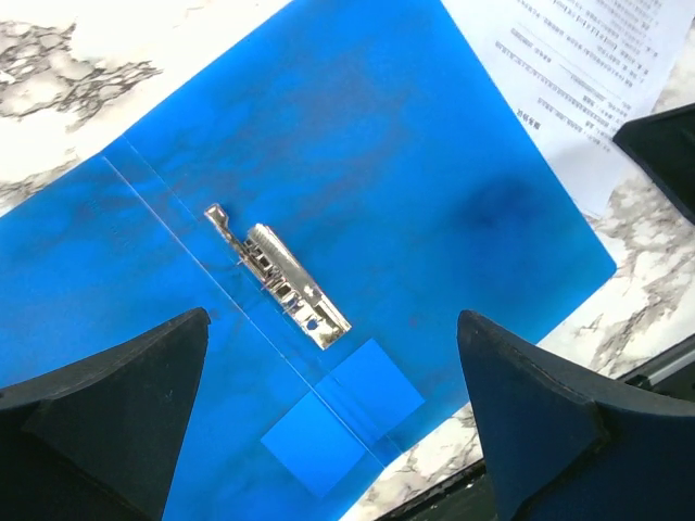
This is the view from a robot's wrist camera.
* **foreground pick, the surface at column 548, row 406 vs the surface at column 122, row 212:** The surface at column 548, row 406.
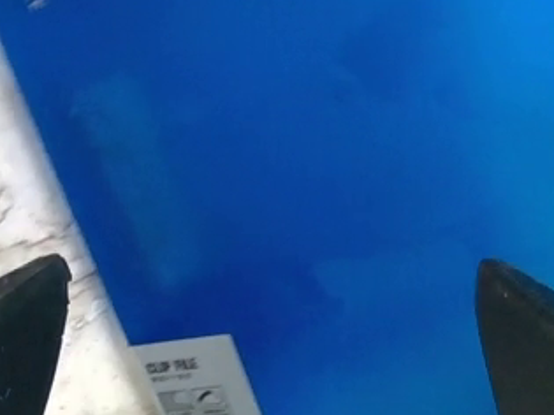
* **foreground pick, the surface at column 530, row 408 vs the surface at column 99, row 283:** The surface at column 530, row 408.
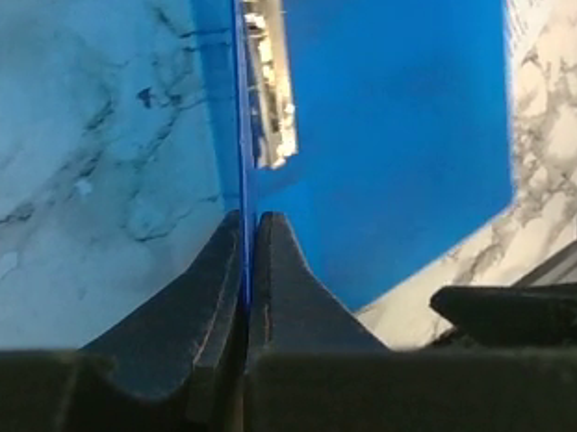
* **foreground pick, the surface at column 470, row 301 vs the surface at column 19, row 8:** The surface at column 19, row 8.
